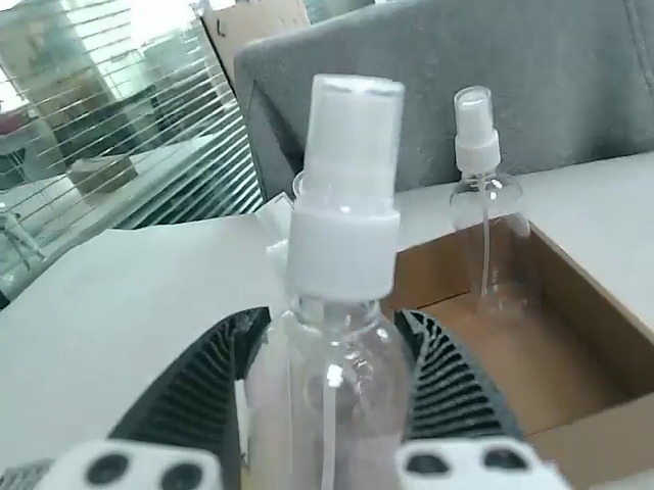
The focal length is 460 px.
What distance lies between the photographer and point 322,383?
0.322 feet

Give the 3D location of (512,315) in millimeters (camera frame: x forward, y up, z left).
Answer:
(306, -47, -118)

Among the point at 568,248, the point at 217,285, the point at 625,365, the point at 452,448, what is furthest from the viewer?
the point at 217,285

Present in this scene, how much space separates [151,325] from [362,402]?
42.7 cm

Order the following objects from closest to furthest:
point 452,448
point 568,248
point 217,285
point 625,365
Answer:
1. point 452,448
2. point 625,365
3. point 568,248
4. point 217,285

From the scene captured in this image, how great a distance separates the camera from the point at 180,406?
8.9 centimetres

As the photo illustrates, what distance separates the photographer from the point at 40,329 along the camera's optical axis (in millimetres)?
562

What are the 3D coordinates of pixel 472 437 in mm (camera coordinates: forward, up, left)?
(84, -35, -25)

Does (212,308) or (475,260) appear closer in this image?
(475,260)

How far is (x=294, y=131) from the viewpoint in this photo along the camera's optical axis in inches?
21.35

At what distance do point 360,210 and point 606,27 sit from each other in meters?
0.36

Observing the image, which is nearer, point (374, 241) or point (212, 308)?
point (374, 241)

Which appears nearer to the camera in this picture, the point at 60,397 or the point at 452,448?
the point at 452,448

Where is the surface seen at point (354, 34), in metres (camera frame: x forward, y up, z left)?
(0.432, 0.198, -0.018)

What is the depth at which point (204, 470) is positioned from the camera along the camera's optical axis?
2.84 inches

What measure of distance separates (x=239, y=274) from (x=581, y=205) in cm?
34.1

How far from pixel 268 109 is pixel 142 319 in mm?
274

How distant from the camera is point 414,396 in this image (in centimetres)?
9.2

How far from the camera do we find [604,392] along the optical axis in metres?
0.24

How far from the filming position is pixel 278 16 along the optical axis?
1.07 m

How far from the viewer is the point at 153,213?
88.7 cm

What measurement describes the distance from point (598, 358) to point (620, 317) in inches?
1.84

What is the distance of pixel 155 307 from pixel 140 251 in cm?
19.8
